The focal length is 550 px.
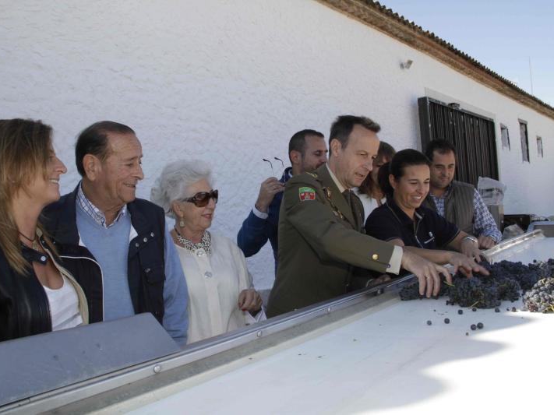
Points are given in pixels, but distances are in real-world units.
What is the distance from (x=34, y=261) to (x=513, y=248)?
2.71 metres

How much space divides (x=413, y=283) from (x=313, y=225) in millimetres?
472

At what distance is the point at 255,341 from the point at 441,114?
9.15 meters

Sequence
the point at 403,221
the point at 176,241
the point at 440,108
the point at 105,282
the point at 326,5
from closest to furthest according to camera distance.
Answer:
the point at 105,282 → the point at 176,241 → the point at 403,221 → the point at 326,5 → the point at 440,108

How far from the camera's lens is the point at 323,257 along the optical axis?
238 cm

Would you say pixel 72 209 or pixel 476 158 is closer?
pixel 72 209

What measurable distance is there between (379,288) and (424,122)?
24.5 ft

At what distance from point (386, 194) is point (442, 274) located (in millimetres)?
1106

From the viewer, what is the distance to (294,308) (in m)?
2.45

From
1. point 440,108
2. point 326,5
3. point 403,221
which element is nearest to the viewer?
point 403,221

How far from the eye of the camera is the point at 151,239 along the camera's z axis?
219 centimetres

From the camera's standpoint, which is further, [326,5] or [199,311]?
[326,5]

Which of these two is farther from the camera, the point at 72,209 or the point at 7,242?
the point at 72,209

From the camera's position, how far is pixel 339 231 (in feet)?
7.20

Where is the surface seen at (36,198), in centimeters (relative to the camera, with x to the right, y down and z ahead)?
(-78, -3, 178)

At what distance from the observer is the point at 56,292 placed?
1.73 meters

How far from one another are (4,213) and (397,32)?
7853mm

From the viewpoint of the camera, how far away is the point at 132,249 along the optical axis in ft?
7.02

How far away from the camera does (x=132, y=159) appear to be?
7.40ft

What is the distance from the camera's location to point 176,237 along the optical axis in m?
2.56

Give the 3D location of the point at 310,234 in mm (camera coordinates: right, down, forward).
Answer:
(140, 114, 2284)

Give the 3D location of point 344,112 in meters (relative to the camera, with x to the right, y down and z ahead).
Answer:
(0.89, -1.25, 7.16)

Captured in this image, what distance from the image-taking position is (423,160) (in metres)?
3.02
